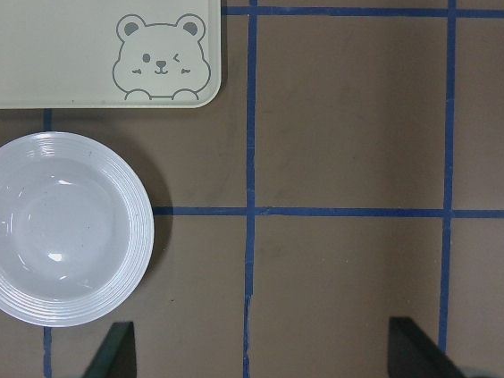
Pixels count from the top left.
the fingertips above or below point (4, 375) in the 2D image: Above
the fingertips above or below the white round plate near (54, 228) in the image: Below
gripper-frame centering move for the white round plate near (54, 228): Left: 0.222 m, down: 0.040 m
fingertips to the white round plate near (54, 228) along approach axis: 0.337 m
